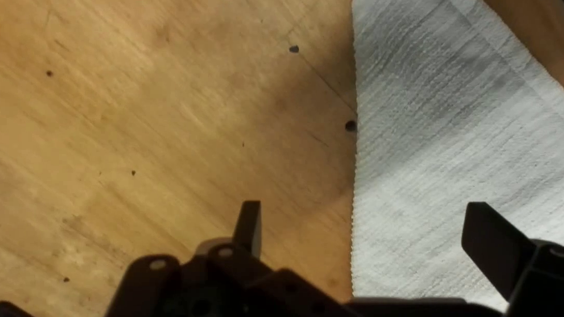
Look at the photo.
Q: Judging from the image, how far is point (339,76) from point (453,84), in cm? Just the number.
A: 8.0
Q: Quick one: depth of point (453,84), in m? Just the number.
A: 0.263
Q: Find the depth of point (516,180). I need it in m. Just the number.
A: 0.288
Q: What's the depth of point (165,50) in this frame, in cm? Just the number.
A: 27.3
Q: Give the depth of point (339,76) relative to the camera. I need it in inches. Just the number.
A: 10.7
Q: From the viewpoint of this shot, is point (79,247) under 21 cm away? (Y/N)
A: N
